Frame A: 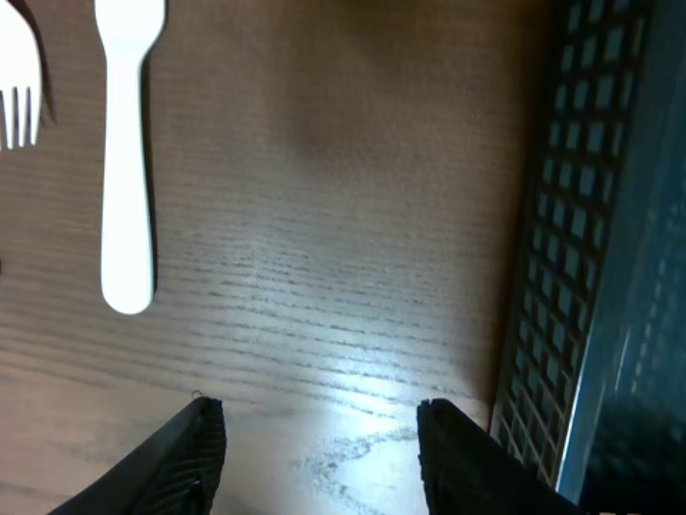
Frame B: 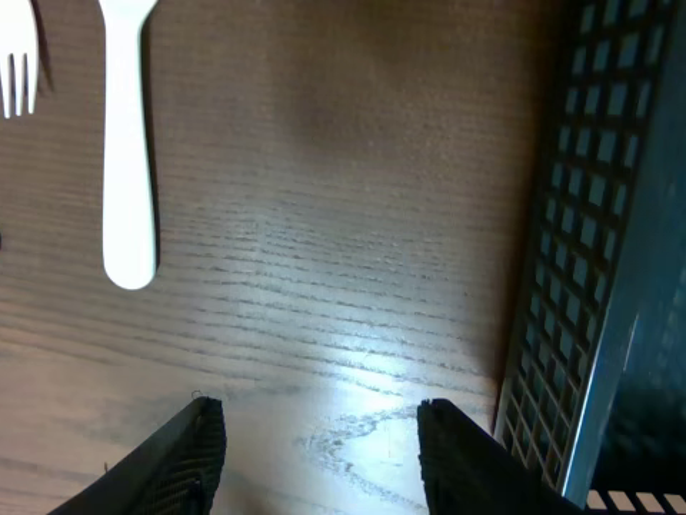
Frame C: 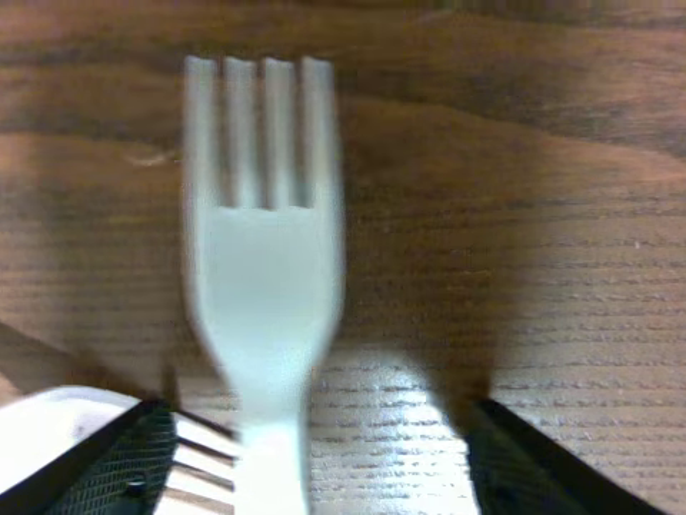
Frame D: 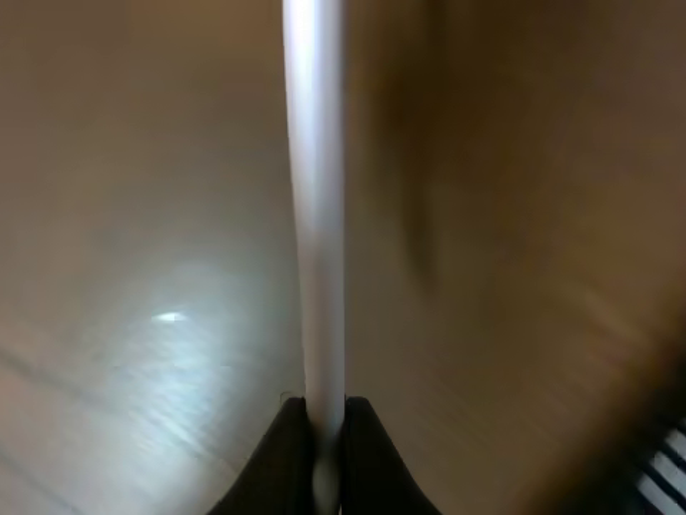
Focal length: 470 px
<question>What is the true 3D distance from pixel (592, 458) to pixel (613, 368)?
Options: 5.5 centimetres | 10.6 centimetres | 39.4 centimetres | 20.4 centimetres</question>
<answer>5.5 centimetres</answer>
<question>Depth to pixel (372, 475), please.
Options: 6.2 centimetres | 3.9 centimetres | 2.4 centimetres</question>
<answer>6.2 centimetres</answer>
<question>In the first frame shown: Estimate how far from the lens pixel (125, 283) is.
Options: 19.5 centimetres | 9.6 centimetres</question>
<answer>19.5 centimetres</answer>
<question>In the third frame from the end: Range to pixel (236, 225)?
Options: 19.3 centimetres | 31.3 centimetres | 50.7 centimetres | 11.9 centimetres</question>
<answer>19.3 centimetres</answer>
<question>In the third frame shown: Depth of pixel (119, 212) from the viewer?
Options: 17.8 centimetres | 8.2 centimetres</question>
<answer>8.2 centimetres</answer>
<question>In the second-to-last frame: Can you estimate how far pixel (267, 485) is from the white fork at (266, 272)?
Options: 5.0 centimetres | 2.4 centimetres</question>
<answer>5.0 centimetres</answer>
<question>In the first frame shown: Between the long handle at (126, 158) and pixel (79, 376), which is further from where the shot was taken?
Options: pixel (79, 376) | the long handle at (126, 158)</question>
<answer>pixel (79, 376)</answer>
